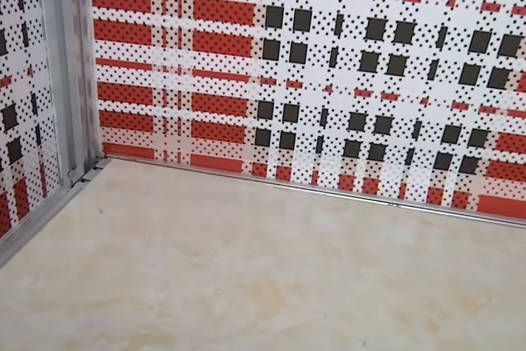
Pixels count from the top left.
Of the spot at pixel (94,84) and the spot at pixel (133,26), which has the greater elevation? The spot at pixel (133,26)
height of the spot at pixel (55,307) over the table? Roughly 0 millimetres
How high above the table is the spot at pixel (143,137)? Roughly 25 millimetres
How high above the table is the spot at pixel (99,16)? Roughly 164 millimetres
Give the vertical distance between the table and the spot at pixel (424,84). Roughly 124 millimetres
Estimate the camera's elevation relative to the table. Roughly 232 millimetres
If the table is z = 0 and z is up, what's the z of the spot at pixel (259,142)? Roughly 36 millimetres
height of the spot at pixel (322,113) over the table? Roughly 80 millimetres
